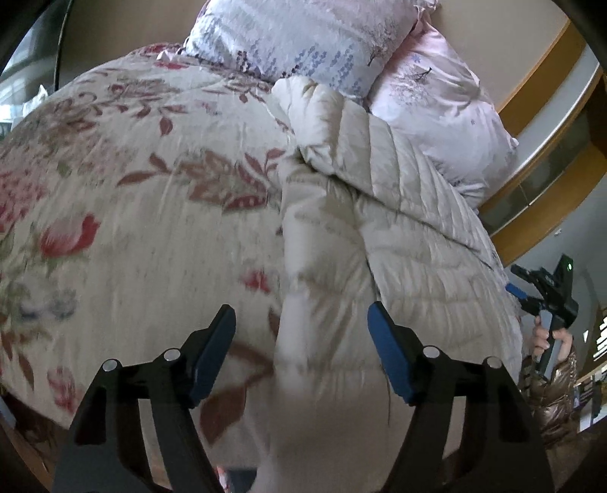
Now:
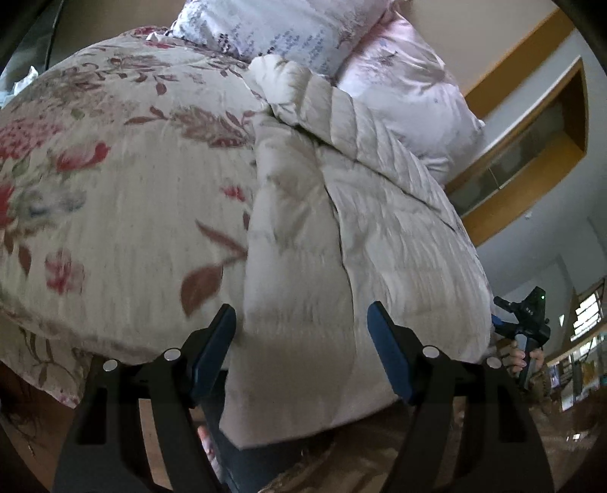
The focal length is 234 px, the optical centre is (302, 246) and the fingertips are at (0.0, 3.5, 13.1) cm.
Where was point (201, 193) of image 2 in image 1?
[214, 288]
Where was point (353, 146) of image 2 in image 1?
[396, 195]
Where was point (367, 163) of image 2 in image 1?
[410, 213]
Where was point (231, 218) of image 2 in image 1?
[254, 320]
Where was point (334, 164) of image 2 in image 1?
[375, 222]
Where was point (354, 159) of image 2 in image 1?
[397, 210]
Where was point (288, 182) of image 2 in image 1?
[325, 276]
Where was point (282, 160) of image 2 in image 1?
[316, 239]
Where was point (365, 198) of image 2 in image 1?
[410, 267]
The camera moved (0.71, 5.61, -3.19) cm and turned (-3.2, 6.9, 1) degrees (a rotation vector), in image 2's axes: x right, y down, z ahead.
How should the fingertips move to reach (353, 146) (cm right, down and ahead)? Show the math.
Match in image 1: (396, 195)
Lens distortion: too large to triangulate
Estimated depth ≈ 27.3 cm
Right of the camera ≈ 6.4 cm
Down from the camera ≈ -12.7 cm
Offset = (right, down, depth) - fingertips = (6.4, -12.7, 27.3) - (0.0, 3.5, 13.1) = (6.4, -16.2, 14.2) cm
If I closed now, would that point be between the fingertips? no
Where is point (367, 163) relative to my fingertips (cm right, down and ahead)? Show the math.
Match in image 1: (410, 213)
Lens distortion: too large to triangulate
Estimated depth ≈ 29.2 cm
Right of the camera ≈ 8.6 cm
Down from the camera ≈ -11.2 cm
Offset = (right, down, depth) - fingertips = (8.6, -11.2, 29.2) - (0.0, 3.5, 13.1) = (8.6, -14.7, 16.1) cm
If I closed now, would that point be between the fingertips? no
